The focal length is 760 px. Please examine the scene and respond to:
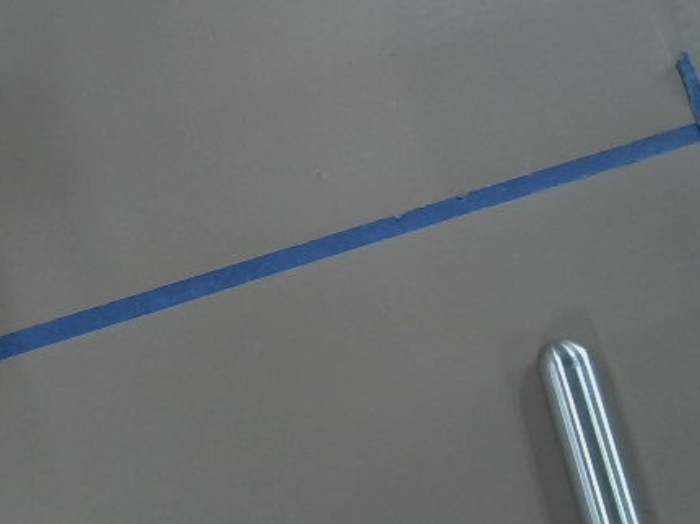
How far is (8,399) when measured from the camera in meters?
0.324

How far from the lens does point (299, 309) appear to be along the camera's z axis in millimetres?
344

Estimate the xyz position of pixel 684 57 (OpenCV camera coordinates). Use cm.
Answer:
(17.2, -10.5, 38.6)

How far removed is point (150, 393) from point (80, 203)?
3.59 inches

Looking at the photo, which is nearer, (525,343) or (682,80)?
(525,343)

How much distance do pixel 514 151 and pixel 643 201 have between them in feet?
0.225

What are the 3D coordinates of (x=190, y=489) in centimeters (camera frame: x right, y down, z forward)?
(-6.8, 9.7, 32.8)

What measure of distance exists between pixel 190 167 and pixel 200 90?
3.8cm

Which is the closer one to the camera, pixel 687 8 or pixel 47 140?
pixel 47 140

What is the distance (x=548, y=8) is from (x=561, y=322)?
0.159m

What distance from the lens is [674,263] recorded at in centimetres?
36.8

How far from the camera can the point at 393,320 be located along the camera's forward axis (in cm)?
34.8

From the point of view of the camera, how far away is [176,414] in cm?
33.1

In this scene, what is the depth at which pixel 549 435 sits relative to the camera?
1.146ft

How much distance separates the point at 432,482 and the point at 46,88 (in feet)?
0.825

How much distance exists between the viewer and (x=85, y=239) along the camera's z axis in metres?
0.337

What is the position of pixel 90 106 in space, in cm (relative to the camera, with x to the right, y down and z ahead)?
(-12.0, -7.2, 34.6)

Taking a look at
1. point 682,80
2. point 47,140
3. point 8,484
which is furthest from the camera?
point 682,80

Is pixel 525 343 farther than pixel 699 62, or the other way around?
pixel 699 62

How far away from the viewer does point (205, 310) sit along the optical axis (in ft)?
1.113

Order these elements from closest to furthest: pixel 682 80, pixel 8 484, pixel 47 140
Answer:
1. pixel 8 484
2. pixel 47 140
3. pixel 682 80

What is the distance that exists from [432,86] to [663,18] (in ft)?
0.425

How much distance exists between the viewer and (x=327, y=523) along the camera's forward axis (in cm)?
33.2
